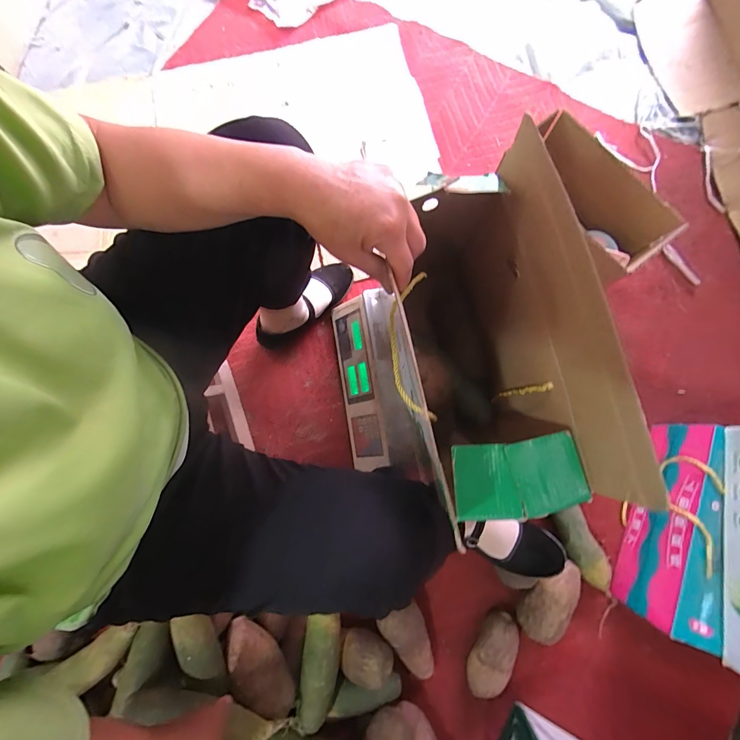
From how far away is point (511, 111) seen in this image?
32.57 inches

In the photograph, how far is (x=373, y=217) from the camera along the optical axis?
9.92 inches

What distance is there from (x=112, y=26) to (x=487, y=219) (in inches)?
47.58

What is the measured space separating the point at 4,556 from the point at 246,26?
1242 mm

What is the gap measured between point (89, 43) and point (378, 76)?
77.3 centimetres

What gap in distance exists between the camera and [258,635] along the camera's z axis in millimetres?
567

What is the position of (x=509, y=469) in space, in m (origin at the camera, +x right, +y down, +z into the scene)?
(0.139, 0.099, 0.347)

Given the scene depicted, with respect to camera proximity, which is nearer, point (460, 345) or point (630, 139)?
point (460, 345)

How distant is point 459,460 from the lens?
1.158 ft

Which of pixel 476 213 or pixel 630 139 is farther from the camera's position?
pixel 630 139

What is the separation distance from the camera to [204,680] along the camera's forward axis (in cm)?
51.5

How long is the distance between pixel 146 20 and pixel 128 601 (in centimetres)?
132.6

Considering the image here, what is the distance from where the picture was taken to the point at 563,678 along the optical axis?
0.63 metres

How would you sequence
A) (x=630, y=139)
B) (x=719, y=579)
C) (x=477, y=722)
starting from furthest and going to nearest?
(x=630, y=139) > (x=477, y=722) > (x=719, y=579)

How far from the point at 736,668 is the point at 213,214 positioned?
871mm

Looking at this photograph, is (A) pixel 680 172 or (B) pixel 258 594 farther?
(A) pixel 680 172

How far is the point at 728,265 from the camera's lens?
0.77 metres

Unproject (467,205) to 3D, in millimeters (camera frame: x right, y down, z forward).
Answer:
(117, -198, 420)

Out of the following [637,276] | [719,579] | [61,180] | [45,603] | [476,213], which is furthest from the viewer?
[637,276]

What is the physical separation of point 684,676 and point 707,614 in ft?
0.50

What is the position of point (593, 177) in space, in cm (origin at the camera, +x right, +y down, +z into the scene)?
(36.4, -31.4, 56.7)

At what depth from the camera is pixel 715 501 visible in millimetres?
555

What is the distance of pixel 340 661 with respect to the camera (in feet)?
1.96
